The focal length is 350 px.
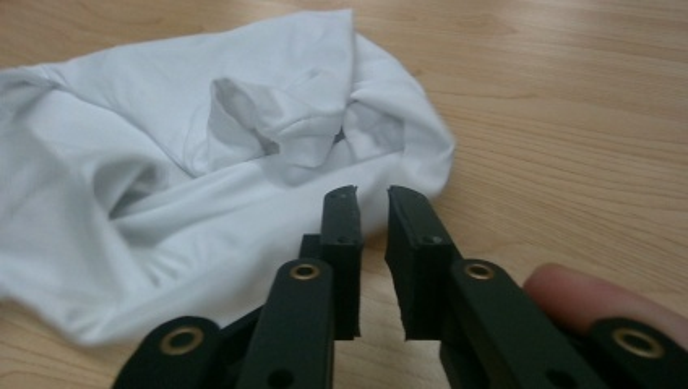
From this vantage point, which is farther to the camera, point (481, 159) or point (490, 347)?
point (481, 159)

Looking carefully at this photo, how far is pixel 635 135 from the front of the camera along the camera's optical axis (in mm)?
174

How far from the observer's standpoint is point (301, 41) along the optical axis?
0.662ft

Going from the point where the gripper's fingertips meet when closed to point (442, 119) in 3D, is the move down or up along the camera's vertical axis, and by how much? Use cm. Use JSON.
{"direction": "up", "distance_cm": 4.7}

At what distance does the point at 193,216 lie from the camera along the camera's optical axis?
0.508ft

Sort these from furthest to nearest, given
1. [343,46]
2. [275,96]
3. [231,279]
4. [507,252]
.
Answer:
1. [343,46]
2. [275,96]
3. [507,252]
4. [231,279]

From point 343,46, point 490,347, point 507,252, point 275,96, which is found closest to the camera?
point 490,347

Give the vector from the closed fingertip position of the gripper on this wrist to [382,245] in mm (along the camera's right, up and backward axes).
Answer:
(7, -14, -28)

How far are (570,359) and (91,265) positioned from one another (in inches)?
5.71

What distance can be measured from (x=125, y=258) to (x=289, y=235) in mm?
62

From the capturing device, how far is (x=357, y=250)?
76 millimetres

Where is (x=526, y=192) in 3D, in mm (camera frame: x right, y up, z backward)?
(83, 1, -159)

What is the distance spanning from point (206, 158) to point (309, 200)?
0.063 m

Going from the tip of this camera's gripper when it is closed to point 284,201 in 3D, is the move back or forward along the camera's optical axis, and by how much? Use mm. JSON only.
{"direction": "forward", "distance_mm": 38}

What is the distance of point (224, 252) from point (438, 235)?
8.7cm

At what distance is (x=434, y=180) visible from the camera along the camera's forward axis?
5.94 inches

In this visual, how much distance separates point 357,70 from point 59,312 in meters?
0.165

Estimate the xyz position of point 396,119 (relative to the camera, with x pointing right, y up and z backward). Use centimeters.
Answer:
(2.5, 3.6, -16.8)

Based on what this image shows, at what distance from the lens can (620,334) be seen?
0.177 ft

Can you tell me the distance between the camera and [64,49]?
0.858ft

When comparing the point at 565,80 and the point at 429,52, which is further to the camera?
the point at 429,52

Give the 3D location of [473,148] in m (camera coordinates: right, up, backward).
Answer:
(0.065, 0.023, -0.176)

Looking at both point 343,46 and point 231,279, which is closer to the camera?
point 231,279

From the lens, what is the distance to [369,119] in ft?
0.562

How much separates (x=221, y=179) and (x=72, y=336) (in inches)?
3.11

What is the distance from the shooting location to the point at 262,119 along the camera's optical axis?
0.530 ft

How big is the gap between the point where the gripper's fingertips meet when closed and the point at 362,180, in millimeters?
38
